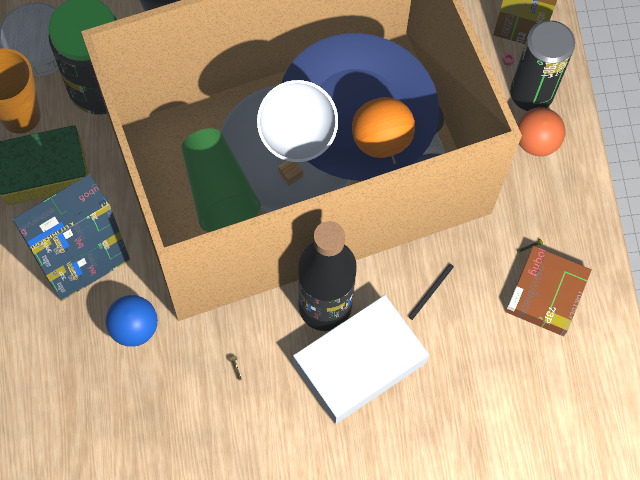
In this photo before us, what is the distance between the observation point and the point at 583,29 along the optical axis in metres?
2.557

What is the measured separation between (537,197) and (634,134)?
1.024 meters

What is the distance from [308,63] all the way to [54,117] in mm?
328

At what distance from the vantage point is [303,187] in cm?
152.1

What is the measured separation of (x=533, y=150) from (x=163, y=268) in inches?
18.60

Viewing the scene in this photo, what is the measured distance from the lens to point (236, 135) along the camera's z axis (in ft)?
5.004

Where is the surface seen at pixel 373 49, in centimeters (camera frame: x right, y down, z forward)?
(5.9, -21.0, 144.7)

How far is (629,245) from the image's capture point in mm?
2407

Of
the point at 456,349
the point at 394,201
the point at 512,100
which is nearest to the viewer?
the point at 394,201

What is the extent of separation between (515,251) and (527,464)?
244 millimetres

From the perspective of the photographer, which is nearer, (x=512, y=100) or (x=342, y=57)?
(x=342, y=57)

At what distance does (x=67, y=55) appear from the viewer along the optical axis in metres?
1.423

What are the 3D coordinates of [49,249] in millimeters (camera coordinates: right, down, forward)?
(-275, 10, 1337)

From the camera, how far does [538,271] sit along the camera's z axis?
4.825 feet

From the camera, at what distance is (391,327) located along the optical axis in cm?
143.3

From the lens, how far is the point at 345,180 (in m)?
1.495

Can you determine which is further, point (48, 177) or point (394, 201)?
point (48, 177)
